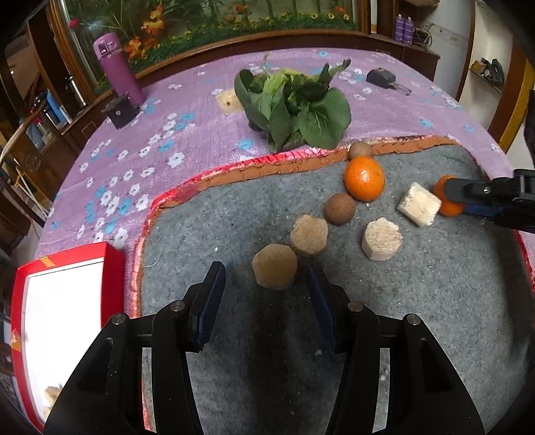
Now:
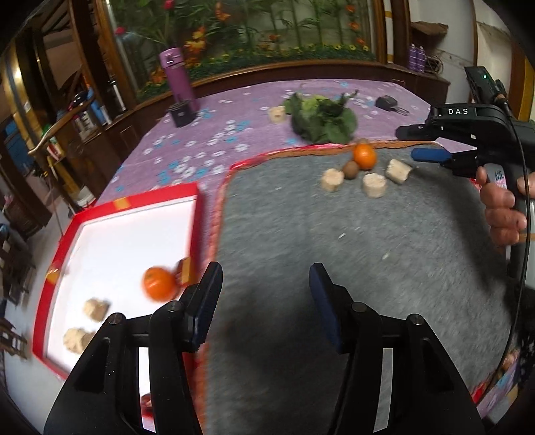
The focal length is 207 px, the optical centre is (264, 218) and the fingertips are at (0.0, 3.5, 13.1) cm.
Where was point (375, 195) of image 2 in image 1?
[381, 259]
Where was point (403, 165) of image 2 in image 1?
[429, 198]
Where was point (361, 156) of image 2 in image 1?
[360, 182]
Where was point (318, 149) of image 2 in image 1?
[285, 161]
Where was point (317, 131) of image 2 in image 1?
[283, 130]
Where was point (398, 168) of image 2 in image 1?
[420, 203]
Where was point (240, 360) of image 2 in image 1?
out of view
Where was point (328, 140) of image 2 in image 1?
[302, 140]
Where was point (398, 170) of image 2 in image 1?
[420, 207]
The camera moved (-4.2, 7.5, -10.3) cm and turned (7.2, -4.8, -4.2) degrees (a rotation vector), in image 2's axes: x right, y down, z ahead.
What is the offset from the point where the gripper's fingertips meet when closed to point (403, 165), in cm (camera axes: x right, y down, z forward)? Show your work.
Match in image 1: (429, 198)
Lens distortion: too large to triangulate
Depth by eye ≈ 21.1 cm
Right of the camera ≈ 17.5 cm
Down from the camera ≈ -6.7 cm
From the fingertips = (right, down, depth) − fingertips = (17.5, -6.7, 21.1) − (0.0, 3.5, 13.1) = (17.5, -10.2, 8.0) cm
Is that point where the fingertips would close? no
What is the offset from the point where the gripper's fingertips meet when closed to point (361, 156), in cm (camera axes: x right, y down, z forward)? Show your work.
Match in image 1: (360, 182)
Lens distortion: too large to triangulate
Depth by eye ≈ 23.3 cm
Right of the camera ≈ 12.3 cm
Down from the camera ≈ -8.0 cm
From the fingertips = (right, down, depth) − fingertips = (12.3, -8.0, 23.3) − (0.0, 3.5, 13.1) = (12.3, -11.5, 10.2) cm
Is that point where the fingertips would close? no
